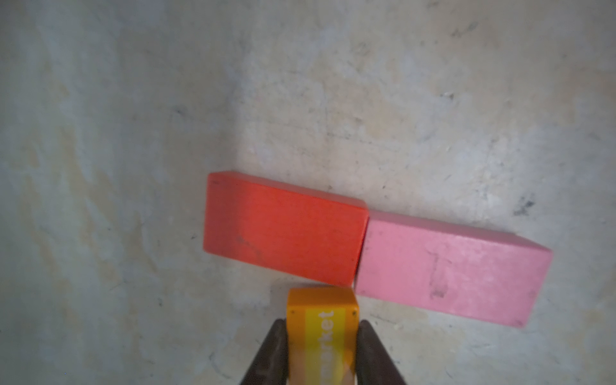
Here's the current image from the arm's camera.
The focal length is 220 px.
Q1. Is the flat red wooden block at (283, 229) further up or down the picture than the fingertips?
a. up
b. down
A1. a

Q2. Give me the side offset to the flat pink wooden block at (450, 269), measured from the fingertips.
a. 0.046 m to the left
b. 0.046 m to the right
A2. b

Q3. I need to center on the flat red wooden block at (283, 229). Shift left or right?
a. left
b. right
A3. a

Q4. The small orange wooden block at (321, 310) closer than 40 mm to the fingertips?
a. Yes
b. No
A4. a

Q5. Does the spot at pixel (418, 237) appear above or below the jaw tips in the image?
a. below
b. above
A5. b

